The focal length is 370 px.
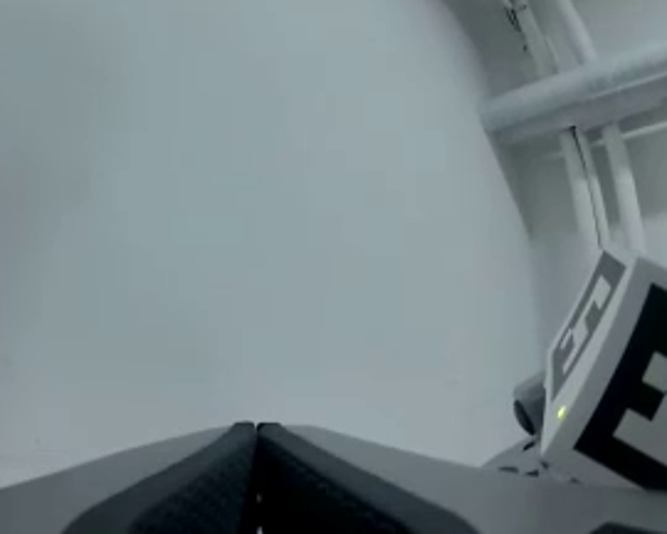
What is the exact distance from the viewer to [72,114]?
32.0 cm

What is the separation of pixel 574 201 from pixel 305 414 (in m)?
1.409

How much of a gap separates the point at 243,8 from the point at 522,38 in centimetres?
149.1

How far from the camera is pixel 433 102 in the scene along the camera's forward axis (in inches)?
41.58

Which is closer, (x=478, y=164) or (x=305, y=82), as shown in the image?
(x=305, y=82)

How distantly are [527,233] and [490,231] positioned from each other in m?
0.500

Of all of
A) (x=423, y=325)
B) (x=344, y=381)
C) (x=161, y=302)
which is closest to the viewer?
(x=161, y=302)

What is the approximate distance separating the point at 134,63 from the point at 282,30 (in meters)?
0.326

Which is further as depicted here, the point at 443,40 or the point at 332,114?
the point at 443,40

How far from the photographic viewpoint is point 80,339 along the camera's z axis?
0.314 m

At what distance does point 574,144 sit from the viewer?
139.9cm

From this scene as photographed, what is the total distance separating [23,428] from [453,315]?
0.923m

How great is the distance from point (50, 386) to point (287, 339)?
324 mm

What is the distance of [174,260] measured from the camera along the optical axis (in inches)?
16.15

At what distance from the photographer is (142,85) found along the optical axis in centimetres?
39.0

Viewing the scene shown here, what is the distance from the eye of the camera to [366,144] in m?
0.755

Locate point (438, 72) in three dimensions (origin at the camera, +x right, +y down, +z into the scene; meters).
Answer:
(0.359, -0.616, 1.130)

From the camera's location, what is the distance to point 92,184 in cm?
33.6

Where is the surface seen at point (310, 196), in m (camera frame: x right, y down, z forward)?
(-0.037, -0.116, 0.607)

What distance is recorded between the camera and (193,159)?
1.457 feet

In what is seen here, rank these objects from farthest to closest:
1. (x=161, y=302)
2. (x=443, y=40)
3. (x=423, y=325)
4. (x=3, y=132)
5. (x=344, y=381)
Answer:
(x=443, y=40), (x=423, y=325), (x=344, y=381), (x=161, y=302), (x=3, y=132)

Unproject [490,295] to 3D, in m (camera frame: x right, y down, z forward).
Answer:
(0.500, 0.092, 1.188)

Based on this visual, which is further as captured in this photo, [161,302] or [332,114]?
[332,114]
